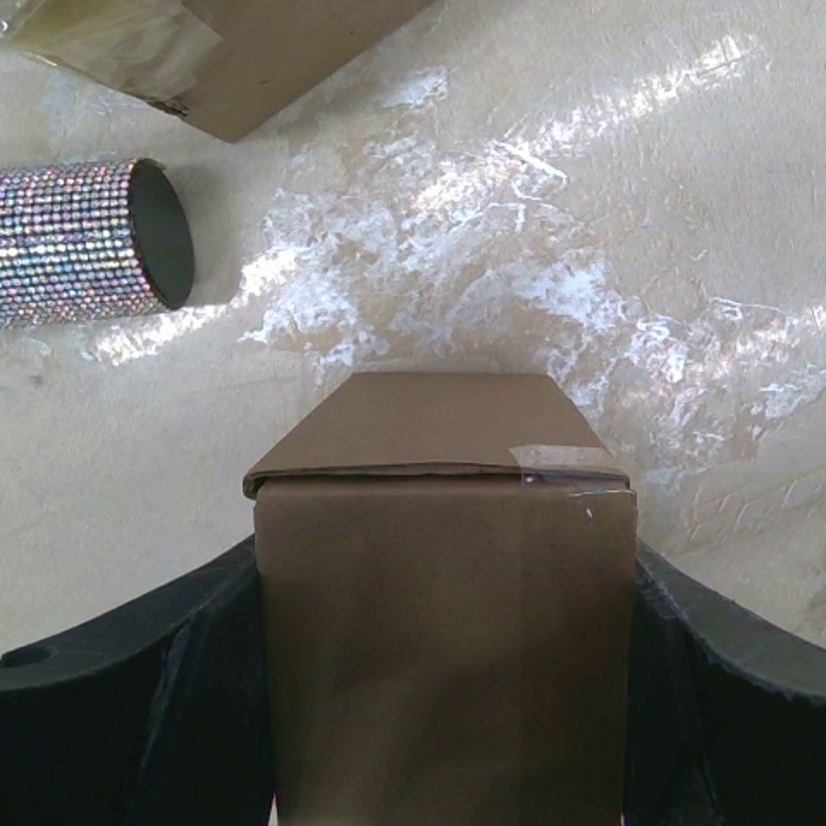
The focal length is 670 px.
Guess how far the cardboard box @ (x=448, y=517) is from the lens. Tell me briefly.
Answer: Somewhere near 10.4 centimetres.
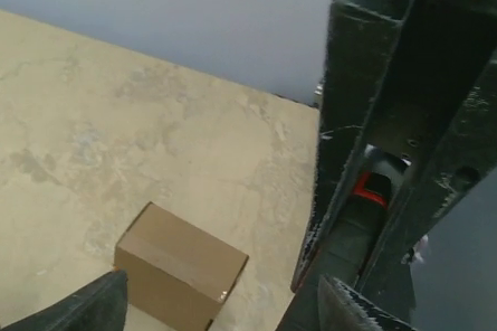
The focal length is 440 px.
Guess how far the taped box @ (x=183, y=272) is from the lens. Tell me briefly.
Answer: Somewhere near 38.8 centimetres.
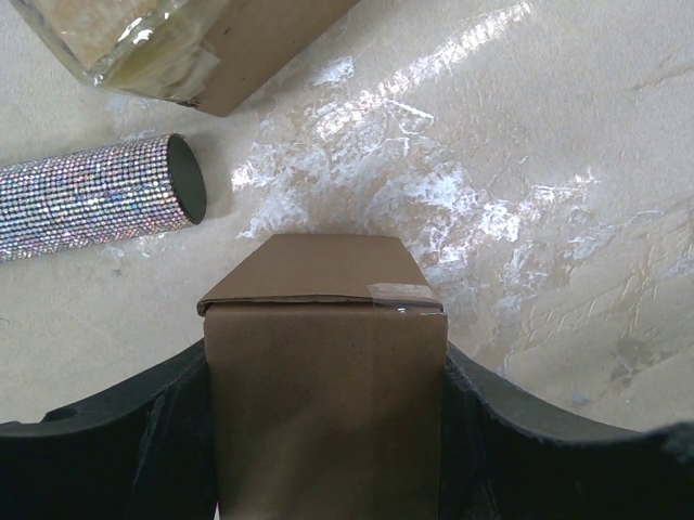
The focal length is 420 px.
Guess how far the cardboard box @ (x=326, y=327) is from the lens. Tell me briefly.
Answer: Somewhere near 10.3 centimetres.
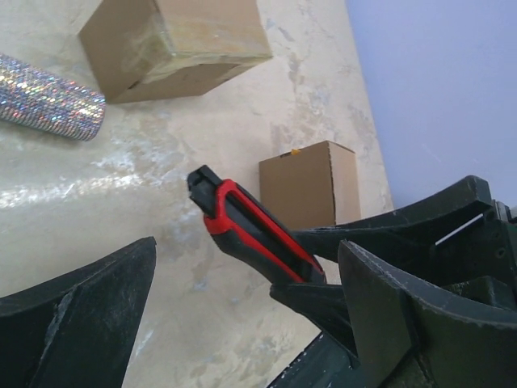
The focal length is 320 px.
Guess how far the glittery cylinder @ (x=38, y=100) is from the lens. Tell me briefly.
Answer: Somewhere near 19.7 centimetres.
